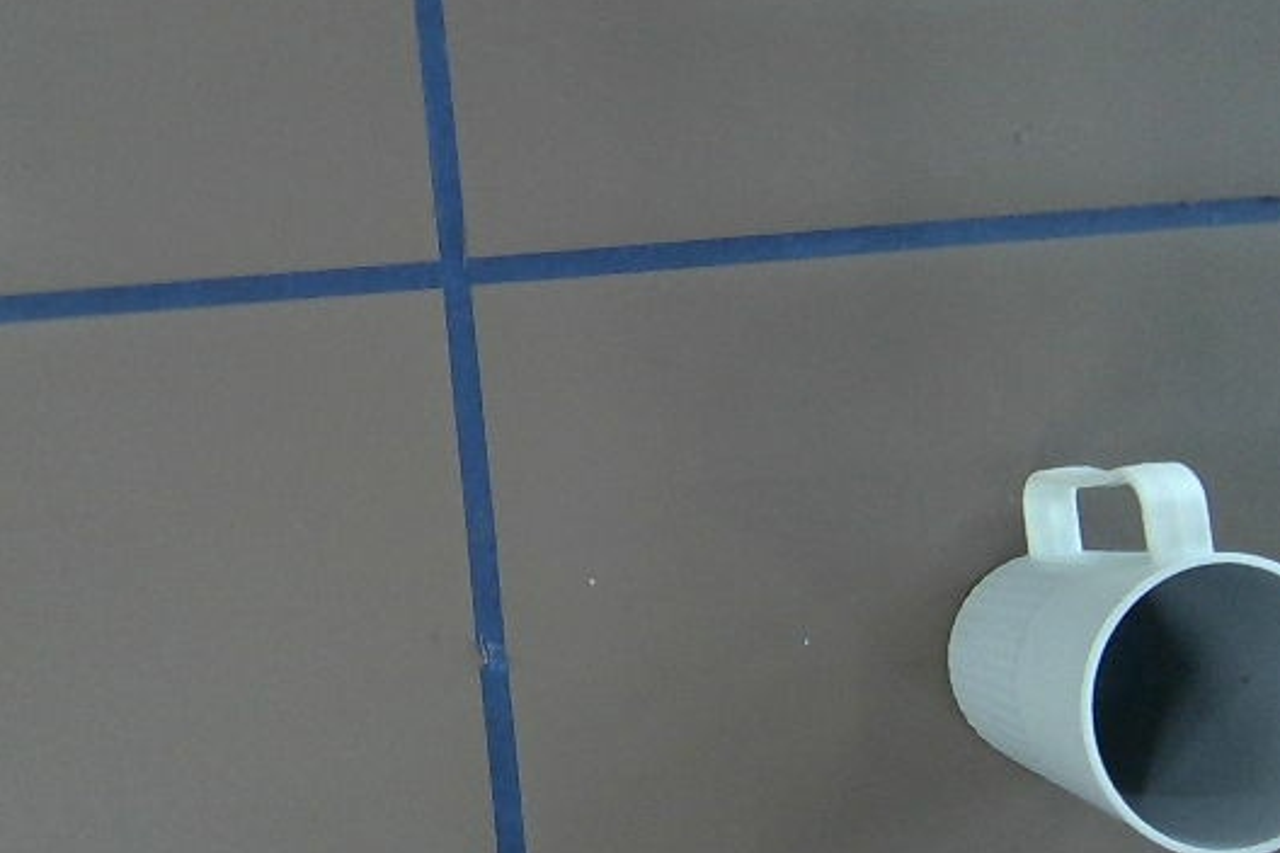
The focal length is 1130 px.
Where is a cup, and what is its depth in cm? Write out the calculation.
Pixel: (1082, 636)
Endpoints: (1086, 799), (1229, 553)
Apparent size = √((1229 - 1086)² + (799 - 553)²) = 285 px
Actual size ≈ 8.0 cm
Depth = focal length × actual size / apparent size = 1130 × 8.0 / 285 = 31.7 cm
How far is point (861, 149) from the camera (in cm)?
40.0
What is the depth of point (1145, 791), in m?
0.367
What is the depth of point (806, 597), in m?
0.397
